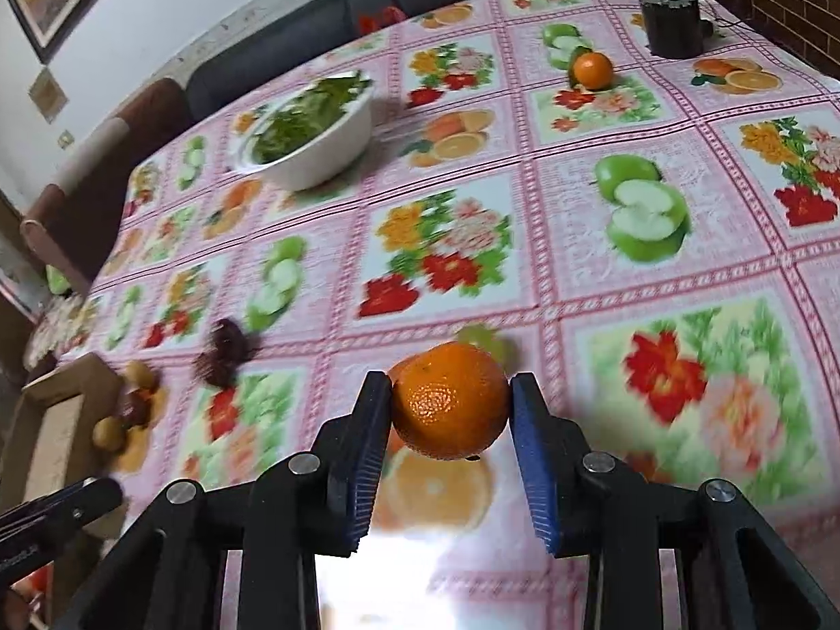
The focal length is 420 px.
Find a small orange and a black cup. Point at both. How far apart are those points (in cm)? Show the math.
Small orange: at (451, 411), depth ≈ 10.6 cm
Black cup: at (674, 24), depth ≈ 28.0 cm
Difference across the image ≈ 32.2 cm
Depth difference = 28.0 - 10.6 = 17.4 cm
Straight-line distance = √(difference across the image² + depth difference²) = √(32.2² + 17.4²) = 36.6 cm
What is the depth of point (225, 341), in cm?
24.2
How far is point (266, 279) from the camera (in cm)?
29.8
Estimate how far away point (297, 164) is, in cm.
31.3
